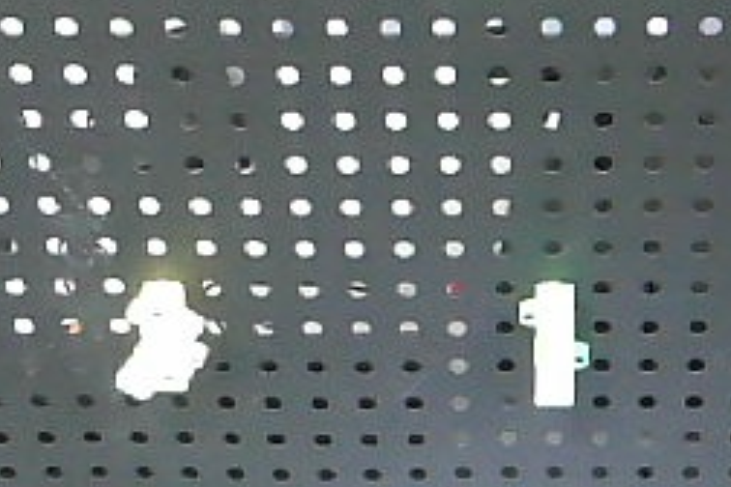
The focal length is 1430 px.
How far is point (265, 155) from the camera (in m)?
0.439
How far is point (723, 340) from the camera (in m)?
0.473
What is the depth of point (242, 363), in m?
0.478
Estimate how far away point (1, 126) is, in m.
0.439
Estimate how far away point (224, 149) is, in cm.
43.8
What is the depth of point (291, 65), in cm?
42.6
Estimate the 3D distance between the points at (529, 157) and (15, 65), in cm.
15.7
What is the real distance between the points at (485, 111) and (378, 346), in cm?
9.5
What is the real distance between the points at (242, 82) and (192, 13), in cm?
2.6
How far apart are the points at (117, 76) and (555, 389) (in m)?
0.169
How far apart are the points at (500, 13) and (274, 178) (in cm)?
9.1
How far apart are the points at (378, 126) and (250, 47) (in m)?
0.045
